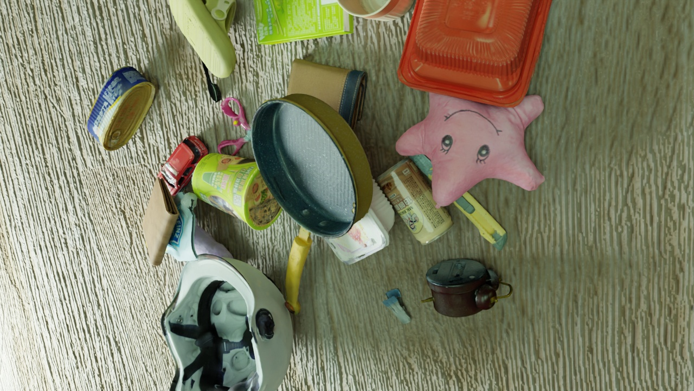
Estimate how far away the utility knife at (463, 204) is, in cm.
70.5
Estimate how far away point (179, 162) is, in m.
0.82
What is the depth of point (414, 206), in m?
0.67
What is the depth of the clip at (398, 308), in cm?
77.6
